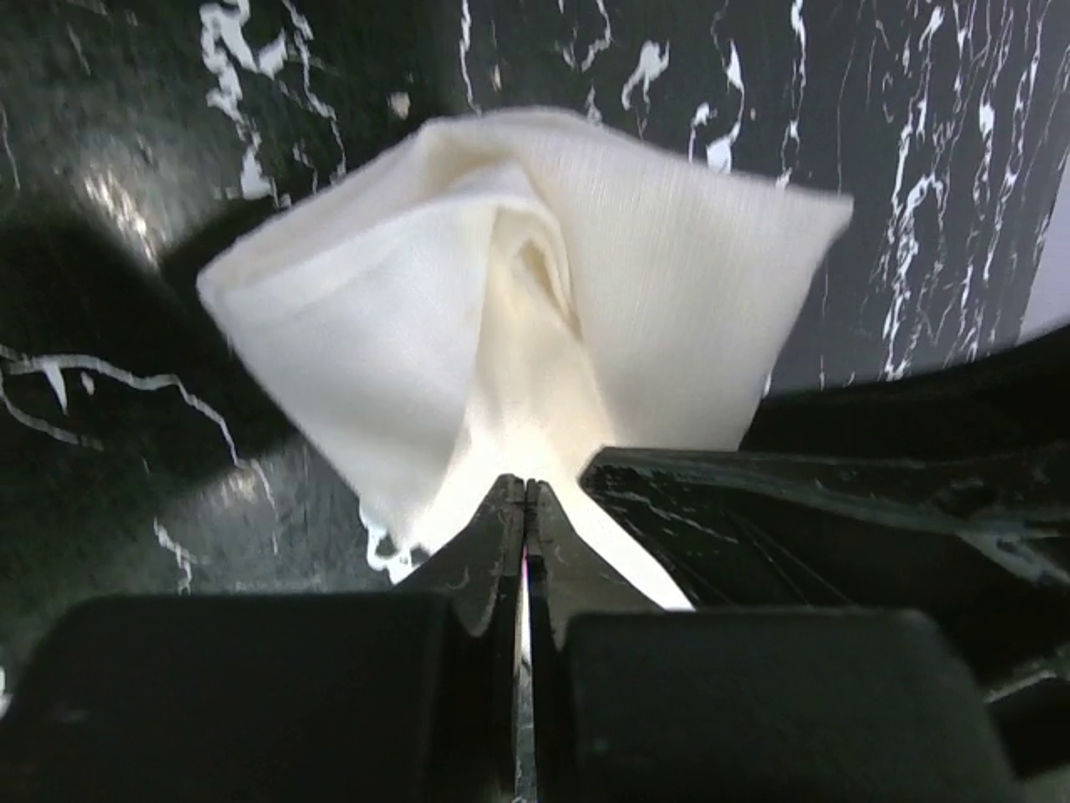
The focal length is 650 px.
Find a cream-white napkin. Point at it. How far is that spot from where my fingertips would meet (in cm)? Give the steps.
Where the fingertips would meet: pixel (529, 492), depth: about 14.9 cm
Cream-white napkin: pixel (532, 291), depth: about 14.7 cm
Ahead = object depth - fingertip depth = 14.7 - 14.9 = -0.2 cm
Right of the fingertips: about 0.1 cm
Down from the fingertips: about -4.5 cm
Distance = sqrt(ahead^2 + right^2 + down^2) = sqrt((-0.2)^2 + 0.1^2 + (-4.5)^2) = 4.5 cm
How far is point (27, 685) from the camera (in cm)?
3.2
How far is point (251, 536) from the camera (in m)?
0.152
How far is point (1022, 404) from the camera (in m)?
0.126
